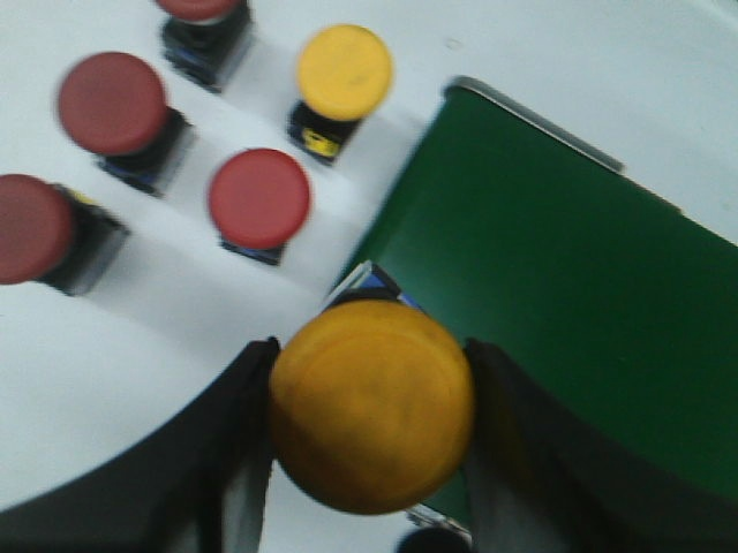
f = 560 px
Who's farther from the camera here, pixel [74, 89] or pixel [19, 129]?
Probably pixel [19, 129].
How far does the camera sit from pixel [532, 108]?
About 31 cm.
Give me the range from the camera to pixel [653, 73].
32 cm.
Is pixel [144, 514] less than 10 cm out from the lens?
Yep.
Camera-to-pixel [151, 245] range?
It's about 27 cm away.
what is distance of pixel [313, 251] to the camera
Roughly 28 cm from the viewpoint.
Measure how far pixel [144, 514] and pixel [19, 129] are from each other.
I get 26 cm.
